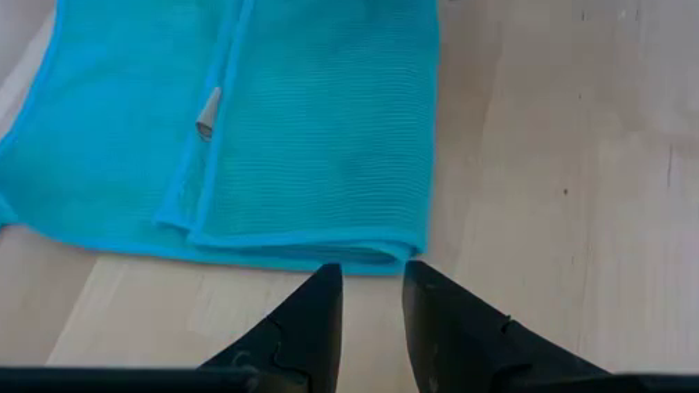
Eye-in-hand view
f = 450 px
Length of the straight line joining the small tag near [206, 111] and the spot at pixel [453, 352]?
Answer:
About 17.2cm apart.
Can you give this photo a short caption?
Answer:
Folded turquoise cloth near a black gripper
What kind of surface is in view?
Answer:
A light wooden surface
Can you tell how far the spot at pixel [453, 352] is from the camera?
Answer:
Close to 7.3cm.
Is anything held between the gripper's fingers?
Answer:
No, nothing appears to be held.
